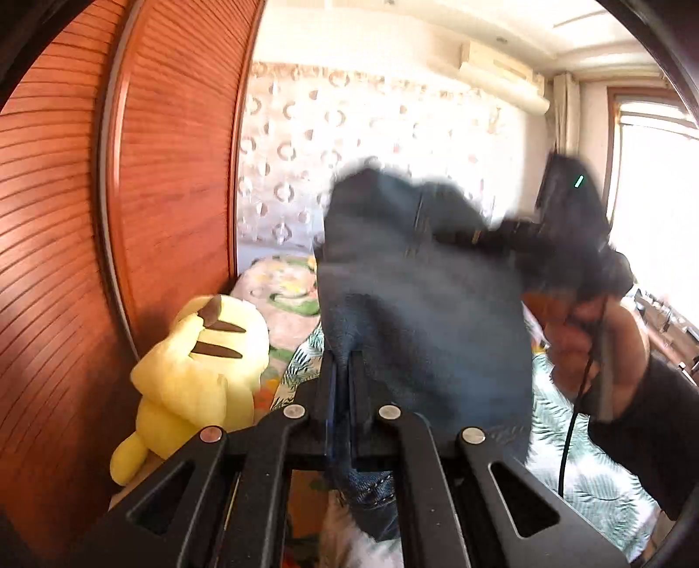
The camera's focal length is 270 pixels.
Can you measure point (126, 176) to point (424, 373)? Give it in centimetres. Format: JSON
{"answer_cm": 54.7}
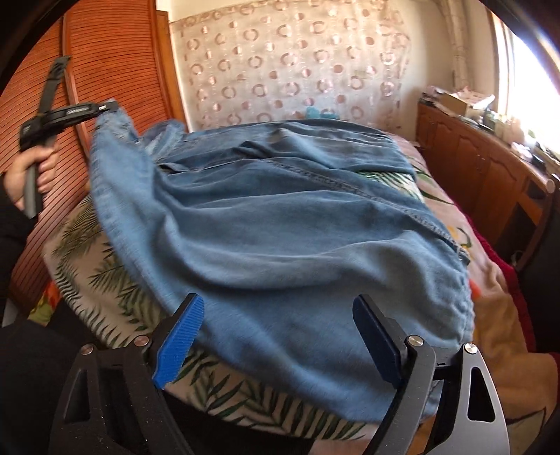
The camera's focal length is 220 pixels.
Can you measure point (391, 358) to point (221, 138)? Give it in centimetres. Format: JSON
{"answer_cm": 40.9}
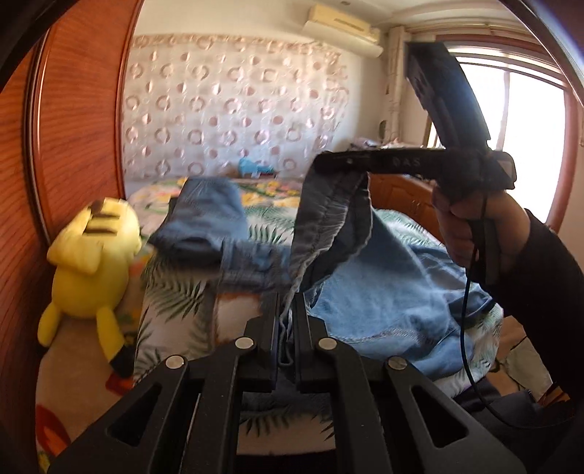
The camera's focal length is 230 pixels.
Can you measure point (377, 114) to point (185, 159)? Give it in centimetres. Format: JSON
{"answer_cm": 198.0}
